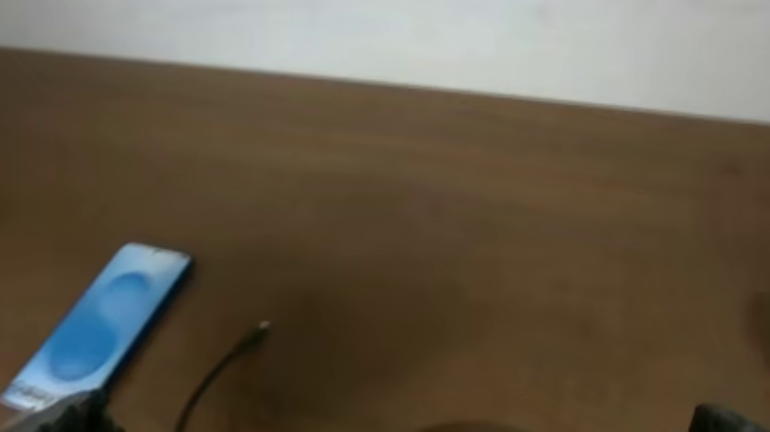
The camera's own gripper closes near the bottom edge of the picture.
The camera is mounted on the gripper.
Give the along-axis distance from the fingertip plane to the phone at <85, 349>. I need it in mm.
296mm
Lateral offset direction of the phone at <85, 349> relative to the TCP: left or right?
left
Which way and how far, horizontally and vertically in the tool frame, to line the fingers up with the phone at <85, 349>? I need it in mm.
244mm left / 216mm down
